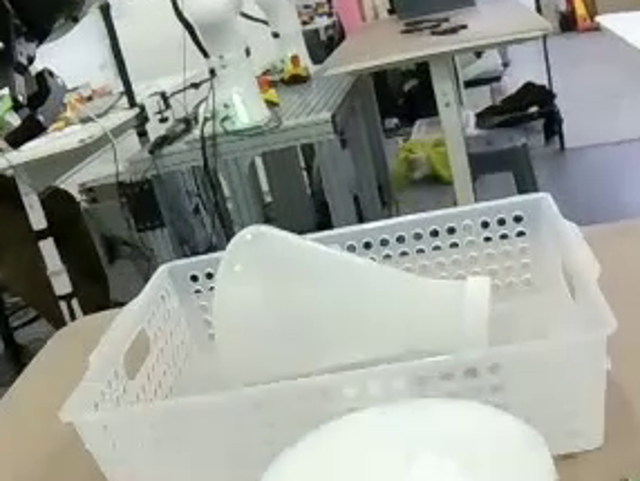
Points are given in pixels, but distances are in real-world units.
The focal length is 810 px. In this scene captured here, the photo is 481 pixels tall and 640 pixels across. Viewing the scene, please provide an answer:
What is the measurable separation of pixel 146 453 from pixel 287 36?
2452 millimetres

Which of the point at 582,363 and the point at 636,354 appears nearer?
the point at 582,363

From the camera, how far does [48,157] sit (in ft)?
7.878

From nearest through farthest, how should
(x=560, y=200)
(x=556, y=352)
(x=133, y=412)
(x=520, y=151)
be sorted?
(x=556, y=352) → (x=133, y=412) → (x=520, y=151) → (x=560, y=200)

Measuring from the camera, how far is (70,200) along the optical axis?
2522 millimetres

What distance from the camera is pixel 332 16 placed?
3.971 metres

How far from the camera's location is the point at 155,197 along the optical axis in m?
2.341

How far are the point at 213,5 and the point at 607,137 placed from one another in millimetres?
2475

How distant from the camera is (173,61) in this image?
122.84 inches

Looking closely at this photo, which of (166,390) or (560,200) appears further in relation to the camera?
(560,200)

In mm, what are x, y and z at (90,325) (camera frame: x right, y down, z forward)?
(-213, 76, 729)

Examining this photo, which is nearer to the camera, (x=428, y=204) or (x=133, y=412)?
(x=133, y=412)

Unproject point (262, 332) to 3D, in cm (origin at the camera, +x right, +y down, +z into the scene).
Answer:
(-3.5, 5.6, 49.3)

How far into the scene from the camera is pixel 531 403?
376mm

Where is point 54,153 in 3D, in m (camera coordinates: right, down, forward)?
(-0.785, -0.268, 2.317)

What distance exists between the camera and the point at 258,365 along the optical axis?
49.9 cm

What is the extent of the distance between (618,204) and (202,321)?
279.5 centimetres

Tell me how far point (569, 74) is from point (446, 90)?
373.9cm

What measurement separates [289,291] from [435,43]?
1.701 metres

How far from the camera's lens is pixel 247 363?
0.500m

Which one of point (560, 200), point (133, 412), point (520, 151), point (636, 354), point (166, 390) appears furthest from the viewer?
point (560, 200)

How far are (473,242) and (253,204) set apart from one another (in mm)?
1790

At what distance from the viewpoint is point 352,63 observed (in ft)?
6.689
